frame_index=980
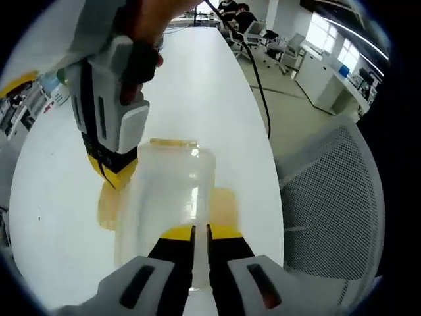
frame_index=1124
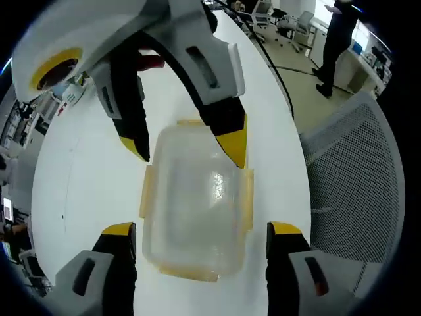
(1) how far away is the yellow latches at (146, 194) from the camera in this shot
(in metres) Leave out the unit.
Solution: 0.217
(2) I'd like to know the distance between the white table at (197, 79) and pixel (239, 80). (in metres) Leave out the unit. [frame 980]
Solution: 0.133
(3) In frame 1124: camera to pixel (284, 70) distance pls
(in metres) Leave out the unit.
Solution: 1.416
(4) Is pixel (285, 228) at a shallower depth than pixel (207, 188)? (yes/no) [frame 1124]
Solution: Yes
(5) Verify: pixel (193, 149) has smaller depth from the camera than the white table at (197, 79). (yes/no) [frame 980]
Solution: Yes
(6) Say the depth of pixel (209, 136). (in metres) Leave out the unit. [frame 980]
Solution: 0.274
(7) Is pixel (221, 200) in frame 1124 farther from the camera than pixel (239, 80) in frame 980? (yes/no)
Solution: No
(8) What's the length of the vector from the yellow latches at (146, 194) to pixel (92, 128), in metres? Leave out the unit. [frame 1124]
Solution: 0.296
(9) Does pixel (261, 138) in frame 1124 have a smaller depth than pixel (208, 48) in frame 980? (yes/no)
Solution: Yes
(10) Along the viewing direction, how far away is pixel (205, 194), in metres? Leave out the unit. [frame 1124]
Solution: 0.208
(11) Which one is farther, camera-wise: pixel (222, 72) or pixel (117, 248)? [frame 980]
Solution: pixel (222, 72)
